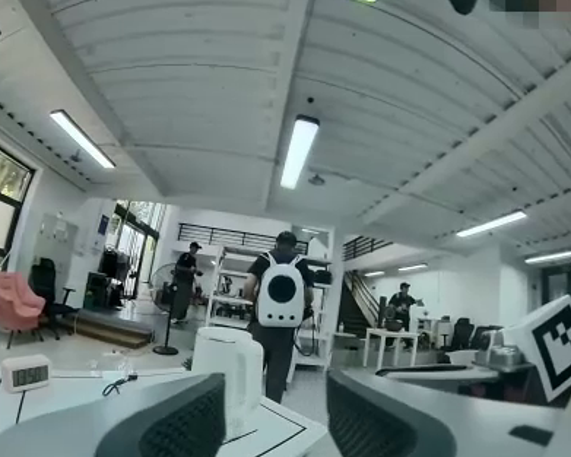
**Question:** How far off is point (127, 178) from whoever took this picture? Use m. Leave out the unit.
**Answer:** 3.63

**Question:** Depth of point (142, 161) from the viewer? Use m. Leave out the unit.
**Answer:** 2.93

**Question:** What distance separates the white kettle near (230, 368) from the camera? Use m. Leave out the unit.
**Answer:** 0.39

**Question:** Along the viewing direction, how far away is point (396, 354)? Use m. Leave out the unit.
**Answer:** 3.68

